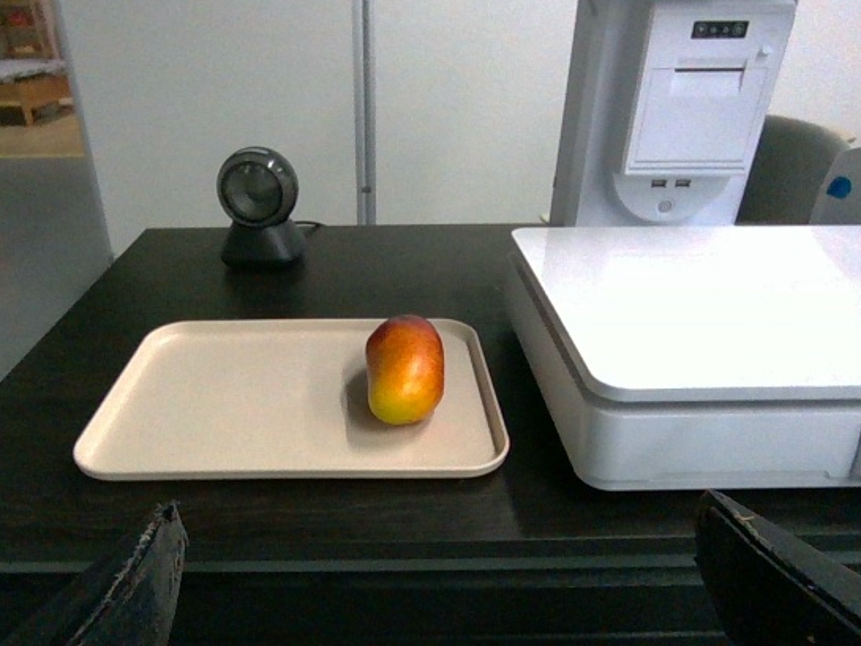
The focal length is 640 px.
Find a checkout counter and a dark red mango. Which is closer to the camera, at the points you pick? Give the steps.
Checkout counter: pixel (332, 525), depth ≈ 39.3 cm
Dark red mango: pixel (403, 370), depth ≈ 45.1 cm
Depths: 39.3 < 45.1
Closer to the camera: checkout counter
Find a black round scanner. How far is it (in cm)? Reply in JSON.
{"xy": [258, 206], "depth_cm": 72.7}
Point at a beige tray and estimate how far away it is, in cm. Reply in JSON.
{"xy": [223, 405], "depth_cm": 50.0}
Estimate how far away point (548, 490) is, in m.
0.414
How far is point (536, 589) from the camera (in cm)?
38.9
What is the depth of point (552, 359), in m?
0.445
